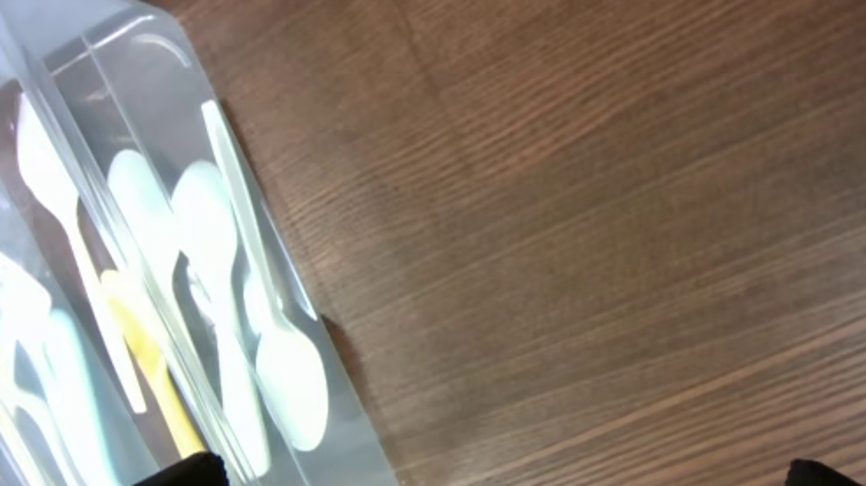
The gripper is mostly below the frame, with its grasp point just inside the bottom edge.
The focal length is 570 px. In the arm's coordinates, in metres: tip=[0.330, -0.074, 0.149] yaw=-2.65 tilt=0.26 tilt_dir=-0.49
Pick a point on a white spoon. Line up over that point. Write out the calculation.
White spoon: pixel (200, 200)
Where the gripper would land: (561, 278)
Gap right in the picture ~ -0.174 m
Gap up in the picture ~ 0.033 m
Picture right, in the arm's axes = (cos(yaw), sin(yaw)) = (cos(-2.65), sin(-2.65)) = (-0.882, -0.472)
Picture up, in the arm's axes = (-sin(yaw), cos(yaw)) = (0.472, -0.882)
Move = gap right * picture right + gap up * picture up = -0.174 * (-0.882, -0.472) + 0.033 * (0.472, -0.882) = (0.169, 0.053) m
New position = tip + move = (0.330, -0.074) + (0.169, 0.053) = (0.499, -0.021) m
Length of the move = sqrt(0.169**2 + 0.053**2) = 0.177 m
Lined up to begin with (within 0.02 m)? 0.177 >= 0.02, so no
